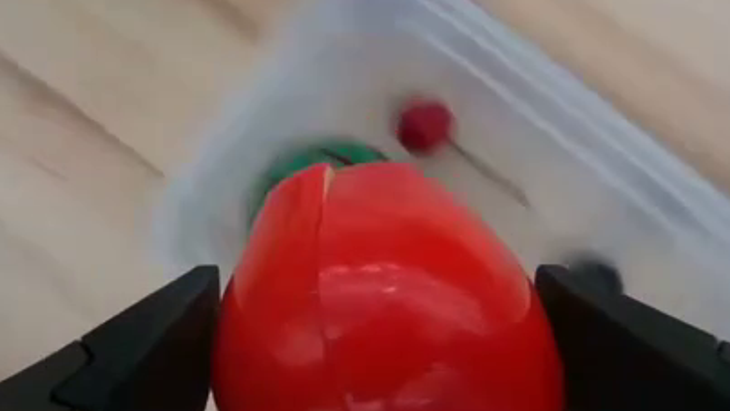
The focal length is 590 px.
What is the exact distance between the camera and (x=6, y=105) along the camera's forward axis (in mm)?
264

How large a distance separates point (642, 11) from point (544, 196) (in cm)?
8.7

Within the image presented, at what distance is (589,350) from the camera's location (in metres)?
0.09

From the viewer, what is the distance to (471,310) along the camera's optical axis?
0.08 metres

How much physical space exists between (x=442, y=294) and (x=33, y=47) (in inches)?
10.26

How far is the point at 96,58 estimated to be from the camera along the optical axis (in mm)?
262

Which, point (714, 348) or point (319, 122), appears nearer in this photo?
point (714, 348)

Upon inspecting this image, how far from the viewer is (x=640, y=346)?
7.9 centimetres

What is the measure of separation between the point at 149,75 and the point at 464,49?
0.460 feet

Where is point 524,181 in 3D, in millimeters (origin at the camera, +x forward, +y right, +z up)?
(248, 66, 10)

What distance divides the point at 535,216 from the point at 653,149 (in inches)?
2.14

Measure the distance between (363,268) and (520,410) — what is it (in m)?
0.03

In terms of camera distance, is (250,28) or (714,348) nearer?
(714,348)

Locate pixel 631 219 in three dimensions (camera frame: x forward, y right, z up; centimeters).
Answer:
(24.5, 10.8, -0.6)

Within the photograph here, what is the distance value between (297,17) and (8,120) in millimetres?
144

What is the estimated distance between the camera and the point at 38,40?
26.4 centimetres

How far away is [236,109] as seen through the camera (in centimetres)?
25.7

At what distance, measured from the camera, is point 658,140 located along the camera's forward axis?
0.803ft

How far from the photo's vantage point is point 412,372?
0.260 ft

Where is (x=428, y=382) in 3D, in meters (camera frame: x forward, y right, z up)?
(0.080, 0.008, -0.024)
